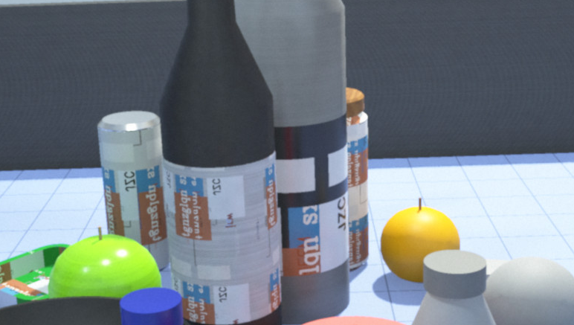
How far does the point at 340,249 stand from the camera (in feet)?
2.512

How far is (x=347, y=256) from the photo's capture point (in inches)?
30.73

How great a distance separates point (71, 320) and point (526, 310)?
30.5cm

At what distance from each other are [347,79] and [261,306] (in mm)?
513

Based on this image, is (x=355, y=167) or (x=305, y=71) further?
(x=355, y=167)

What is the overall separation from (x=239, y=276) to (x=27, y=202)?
0.462 meters

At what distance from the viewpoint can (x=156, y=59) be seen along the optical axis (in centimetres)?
114.5

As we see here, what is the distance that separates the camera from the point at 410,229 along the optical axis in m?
0.802

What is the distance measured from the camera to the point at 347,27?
113.4 cm

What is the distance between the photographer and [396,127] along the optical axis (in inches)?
45.94

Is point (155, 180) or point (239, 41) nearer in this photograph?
point (239, 41)

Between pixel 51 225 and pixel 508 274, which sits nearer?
pixel 508 274

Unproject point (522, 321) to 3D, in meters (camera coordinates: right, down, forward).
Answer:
(0.153, 0.104, 0.659)

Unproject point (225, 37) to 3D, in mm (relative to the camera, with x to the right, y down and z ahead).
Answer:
(-39, -79, 642)

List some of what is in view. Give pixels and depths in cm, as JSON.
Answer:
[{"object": "can", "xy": [134, 181], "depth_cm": 83.4}, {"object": "ball", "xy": [536, 301], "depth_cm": 65.7}]

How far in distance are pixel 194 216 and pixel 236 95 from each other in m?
0.085

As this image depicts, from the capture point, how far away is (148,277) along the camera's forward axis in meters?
0.727

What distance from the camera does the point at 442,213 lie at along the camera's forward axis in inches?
32.36
